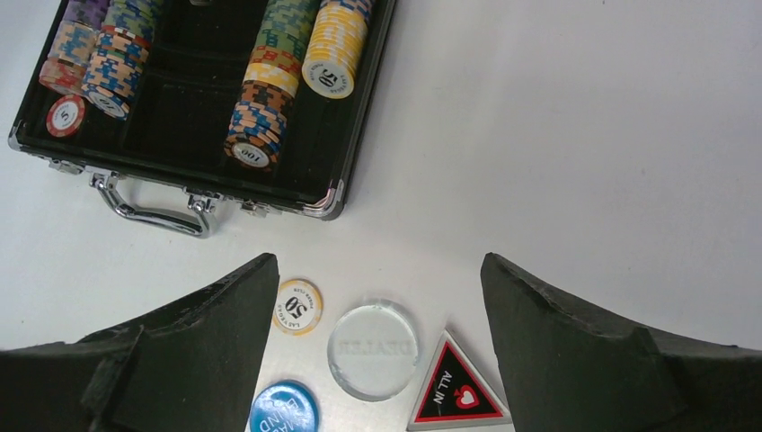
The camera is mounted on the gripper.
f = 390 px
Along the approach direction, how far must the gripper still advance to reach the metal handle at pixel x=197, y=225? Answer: ~108 mm
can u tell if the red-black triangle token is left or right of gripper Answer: Right
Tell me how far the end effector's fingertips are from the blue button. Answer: ~183 mm
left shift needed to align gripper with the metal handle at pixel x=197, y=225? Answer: Yes
